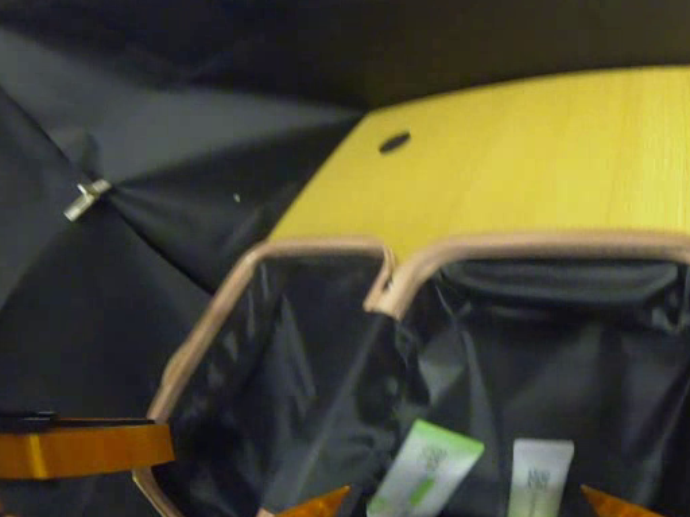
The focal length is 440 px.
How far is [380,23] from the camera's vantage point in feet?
1.70

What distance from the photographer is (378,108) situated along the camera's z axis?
0.71 m

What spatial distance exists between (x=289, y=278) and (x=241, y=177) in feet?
1.56

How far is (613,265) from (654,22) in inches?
16.68

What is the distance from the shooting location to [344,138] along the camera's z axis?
78.9cm

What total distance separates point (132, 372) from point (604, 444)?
2.644 feet

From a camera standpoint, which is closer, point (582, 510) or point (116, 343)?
point (582, 510)

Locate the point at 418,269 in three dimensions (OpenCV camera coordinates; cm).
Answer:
(4.7, 0.8, 27.1)

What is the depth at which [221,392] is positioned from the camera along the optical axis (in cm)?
36.0

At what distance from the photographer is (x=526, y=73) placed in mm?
526

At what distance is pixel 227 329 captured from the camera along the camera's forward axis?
1.327 feet

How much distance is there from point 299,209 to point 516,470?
1.786 ft

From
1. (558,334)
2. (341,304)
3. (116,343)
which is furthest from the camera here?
(116,343)

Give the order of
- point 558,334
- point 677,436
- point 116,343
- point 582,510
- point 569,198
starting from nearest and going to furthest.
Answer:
1. point 582,510
2. point 677,436
3. point 558,334
4. point 569,198
5. point 116,343

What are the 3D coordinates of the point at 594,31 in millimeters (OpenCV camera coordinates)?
(279, -339, 401)

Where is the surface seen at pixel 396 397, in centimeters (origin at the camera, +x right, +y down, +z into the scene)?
(3.0, 9.8, 25.4)

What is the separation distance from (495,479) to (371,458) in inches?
3.05

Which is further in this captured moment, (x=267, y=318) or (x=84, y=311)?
(x=84, y=311)

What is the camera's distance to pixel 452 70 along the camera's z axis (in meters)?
0.57

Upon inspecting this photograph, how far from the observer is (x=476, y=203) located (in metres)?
0.45

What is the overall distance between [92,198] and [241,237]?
31.7 cm

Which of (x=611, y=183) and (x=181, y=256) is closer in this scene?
(x=611, y=183)

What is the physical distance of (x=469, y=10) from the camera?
45.1 centimetres
